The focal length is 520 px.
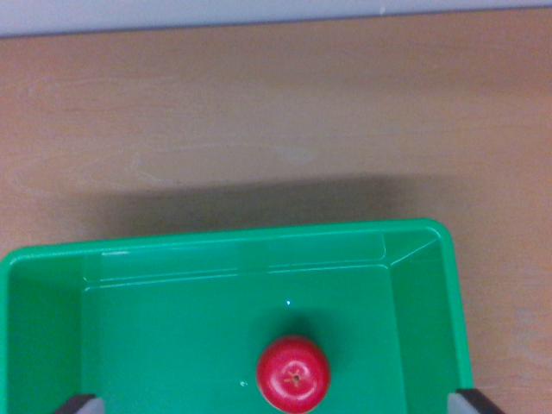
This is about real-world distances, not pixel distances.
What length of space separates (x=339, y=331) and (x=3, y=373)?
329 mm

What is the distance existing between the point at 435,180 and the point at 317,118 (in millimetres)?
156

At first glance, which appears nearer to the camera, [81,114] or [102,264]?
[102,264]

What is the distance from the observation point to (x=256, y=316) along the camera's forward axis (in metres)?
0.587

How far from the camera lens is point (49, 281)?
20.75 inches

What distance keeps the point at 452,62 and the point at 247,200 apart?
0.988ft

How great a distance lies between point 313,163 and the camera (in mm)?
621

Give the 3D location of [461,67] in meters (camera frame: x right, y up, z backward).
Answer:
(0.221, 0.177, -0.645)

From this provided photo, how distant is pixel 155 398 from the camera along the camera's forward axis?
570 mm

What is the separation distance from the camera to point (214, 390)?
573mm

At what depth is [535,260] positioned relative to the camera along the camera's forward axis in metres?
0.607

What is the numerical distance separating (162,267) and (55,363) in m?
0.137

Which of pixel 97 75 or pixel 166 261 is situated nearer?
pixel 166 261

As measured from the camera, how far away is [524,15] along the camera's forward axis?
0.659 metres

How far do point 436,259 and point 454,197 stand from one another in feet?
0.512

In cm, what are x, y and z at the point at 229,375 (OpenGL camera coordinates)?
(-5.4, -17.7, -57.6)

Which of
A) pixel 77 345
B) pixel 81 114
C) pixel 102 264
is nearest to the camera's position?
pixel 102 264

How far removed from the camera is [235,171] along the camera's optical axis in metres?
0.617

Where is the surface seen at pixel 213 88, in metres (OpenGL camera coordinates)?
(-0.079, 0.150, -0.634)

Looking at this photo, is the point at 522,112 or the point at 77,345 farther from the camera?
the point at 522,112

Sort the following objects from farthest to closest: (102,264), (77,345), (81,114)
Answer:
(81,114), (77,345), (102,264)

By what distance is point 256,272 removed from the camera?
59.5cm

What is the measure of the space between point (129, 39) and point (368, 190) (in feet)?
1.117
